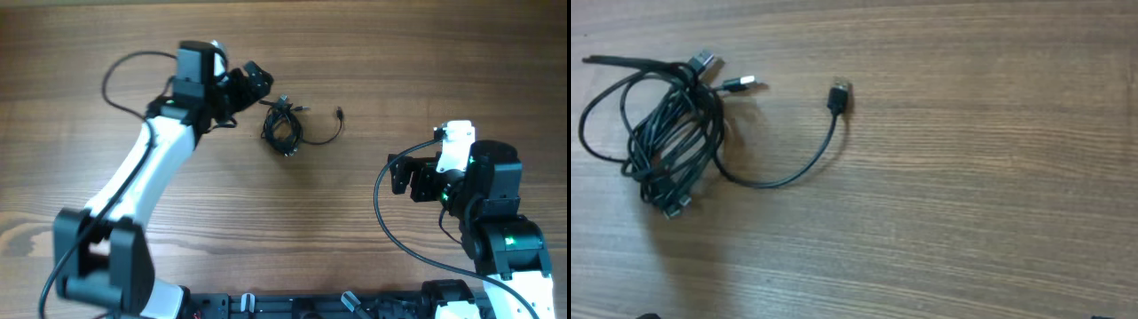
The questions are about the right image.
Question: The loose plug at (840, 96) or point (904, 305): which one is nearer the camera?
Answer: point (904, 305)

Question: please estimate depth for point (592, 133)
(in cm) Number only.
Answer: 42.9

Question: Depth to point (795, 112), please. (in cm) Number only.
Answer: 37.2

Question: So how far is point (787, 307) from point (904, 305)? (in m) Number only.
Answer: 0.083

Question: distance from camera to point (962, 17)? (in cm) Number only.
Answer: 36.3

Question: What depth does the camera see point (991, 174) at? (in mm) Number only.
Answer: 303

